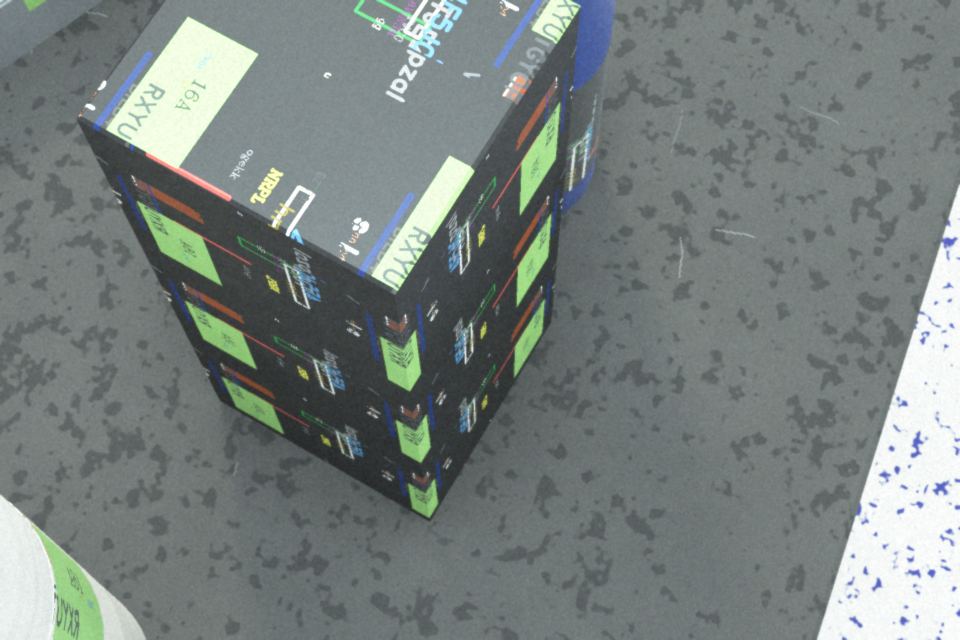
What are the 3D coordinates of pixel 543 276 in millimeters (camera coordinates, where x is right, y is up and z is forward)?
(17, 12, 458)

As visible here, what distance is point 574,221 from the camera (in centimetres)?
52.3

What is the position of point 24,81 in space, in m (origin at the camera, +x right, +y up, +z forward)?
(-0.143, 0.075, 0.541)

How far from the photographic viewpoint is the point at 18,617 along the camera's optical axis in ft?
1.131

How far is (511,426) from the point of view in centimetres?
50.2

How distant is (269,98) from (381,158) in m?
0.025

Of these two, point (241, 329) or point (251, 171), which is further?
point (241, 329)

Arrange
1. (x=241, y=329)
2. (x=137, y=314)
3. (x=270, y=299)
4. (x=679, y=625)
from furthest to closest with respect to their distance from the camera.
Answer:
(x=137, y=314), (x=679, y=625), (x=241, y=329), (x=270, y=299)

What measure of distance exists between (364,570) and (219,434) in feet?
0.194

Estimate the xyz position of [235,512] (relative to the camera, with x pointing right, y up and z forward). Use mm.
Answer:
(-70, -55, 494)

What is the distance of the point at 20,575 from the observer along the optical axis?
34.6 centimetres

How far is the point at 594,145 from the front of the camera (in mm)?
502

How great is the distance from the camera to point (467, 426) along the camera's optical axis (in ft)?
1.534

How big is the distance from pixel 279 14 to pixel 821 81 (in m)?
0.250

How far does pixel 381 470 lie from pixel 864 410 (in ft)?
0.475

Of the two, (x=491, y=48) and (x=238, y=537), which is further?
(x=238, y=537)

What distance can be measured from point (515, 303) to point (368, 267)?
124 mm

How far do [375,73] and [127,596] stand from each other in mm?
213

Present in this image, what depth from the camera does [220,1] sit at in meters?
0.338

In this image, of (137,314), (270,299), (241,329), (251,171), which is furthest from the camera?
(137,314)

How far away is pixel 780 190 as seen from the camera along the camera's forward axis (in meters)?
0.526

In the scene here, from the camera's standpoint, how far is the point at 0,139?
21.04 inches

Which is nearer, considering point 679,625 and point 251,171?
point 251,171
